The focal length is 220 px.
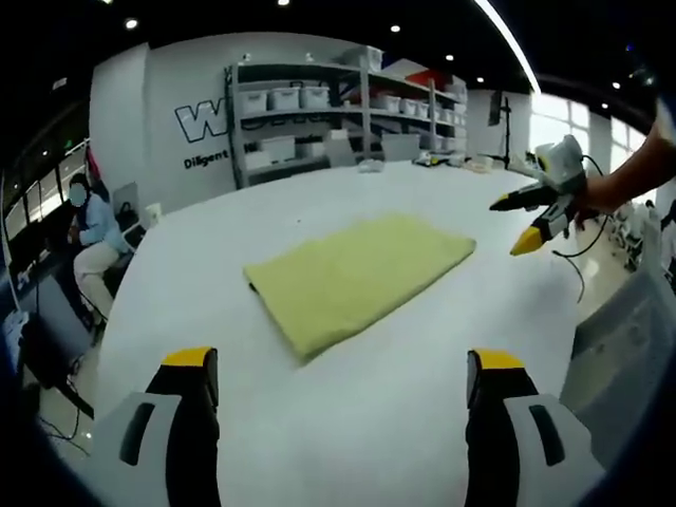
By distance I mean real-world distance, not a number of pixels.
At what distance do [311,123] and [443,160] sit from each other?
81.07 inches

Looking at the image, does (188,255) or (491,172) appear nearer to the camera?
(188,255)

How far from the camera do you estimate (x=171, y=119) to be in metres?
1.57

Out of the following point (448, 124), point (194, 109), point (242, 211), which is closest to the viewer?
point (242, 211)

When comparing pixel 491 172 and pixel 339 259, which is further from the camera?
pixel 491 172

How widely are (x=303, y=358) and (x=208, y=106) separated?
9.062ft

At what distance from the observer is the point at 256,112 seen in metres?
1.71

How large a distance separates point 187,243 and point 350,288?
1.475ft

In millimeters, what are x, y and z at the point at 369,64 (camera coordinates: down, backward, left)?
(-2444, -2145, -345)

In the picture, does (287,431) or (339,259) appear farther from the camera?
(339,259)

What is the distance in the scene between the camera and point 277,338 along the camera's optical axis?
9.20 inches

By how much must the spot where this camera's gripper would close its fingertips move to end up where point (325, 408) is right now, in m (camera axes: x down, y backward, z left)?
(0.085, -0.038, 0.012)

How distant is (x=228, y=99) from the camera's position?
73.97 inches

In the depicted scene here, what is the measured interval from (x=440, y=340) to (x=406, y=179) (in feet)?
2.74

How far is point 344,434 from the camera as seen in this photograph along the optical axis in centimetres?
13.9

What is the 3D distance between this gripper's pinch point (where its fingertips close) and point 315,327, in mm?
129

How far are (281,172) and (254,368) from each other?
2.64 m

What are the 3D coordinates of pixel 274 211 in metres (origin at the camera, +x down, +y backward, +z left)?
(-0.119, -0.618, 0.197)

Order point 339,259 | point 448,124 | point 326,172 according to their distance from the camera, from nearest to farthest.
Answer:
point 339,259 < point 326,172 < point 448,124

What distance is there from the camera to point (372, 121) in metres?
3.11

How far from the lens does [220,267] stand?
0.37 meters

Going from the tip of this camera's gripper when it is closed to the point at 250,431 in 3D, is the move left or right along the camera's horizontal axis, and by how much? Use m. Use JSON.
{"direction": "left", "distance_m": 0.077}

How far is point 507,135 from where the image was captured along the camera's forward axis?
151.8 centimetres

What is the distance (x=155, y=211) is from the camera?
0.62m

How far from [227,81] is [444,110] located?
3.56 m

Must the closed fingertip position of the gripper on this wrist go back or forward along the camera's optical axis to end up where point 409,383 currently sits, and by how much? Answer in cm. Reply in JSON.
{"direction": "forward", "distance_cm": 5.3}

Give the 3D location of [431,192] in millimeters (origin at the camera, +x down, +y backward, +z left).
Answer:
(-210, -722, -310)
